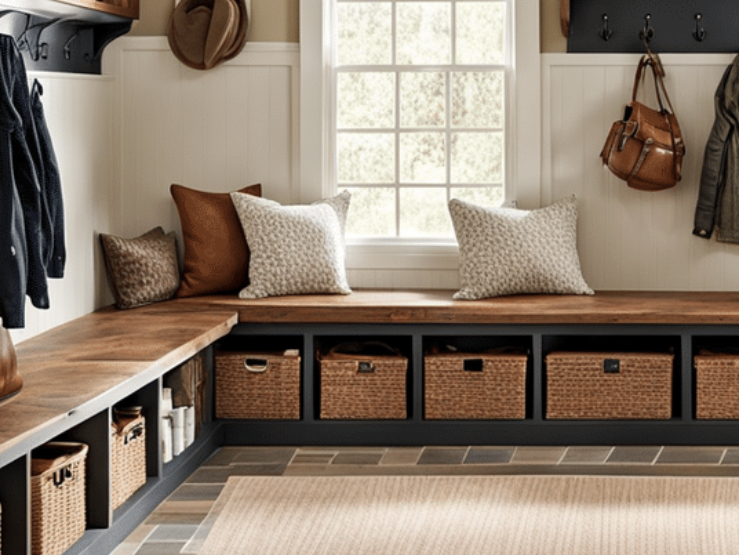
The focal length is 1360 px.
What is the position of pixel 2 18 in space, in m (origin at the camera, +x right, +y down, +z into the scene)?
(-1.31, -0.92, 4.84)

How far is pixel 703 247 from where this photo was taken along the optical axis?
6.25m

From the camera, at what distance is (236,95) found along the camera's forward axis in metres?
6.37

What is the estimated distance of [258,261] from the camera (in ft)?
19.7

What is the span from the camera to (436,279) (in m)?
6.35

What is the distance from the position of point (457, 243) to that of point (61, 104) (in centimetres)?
191

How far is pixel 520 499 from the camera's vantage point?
193 inches

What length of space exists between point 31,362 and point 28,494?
1.06m

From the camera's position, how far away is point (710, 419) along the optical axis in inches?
226

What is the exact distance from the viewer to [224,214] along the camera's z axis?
6179 millimetres

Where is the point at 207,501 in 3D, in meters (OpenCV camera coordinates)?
(-0.58, 0.80, 4.95)

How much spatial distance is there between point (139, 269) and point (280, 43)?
1.26 metres

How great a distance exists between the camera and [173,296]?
614 centimetres

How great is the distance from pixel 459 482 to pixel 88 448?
1.54 metres

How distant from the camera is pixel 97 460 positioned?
423 centimetres

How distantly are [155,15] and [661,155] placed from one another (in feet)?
7.97

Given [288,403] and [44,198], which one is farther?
[288,403]

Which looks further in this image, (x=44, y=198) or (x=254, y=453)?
(x=254, y=453)

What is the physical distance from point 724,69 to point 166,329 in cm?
281

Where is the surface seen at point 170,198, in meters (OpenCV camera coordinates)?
(-0.94, -0.37, 6.42)
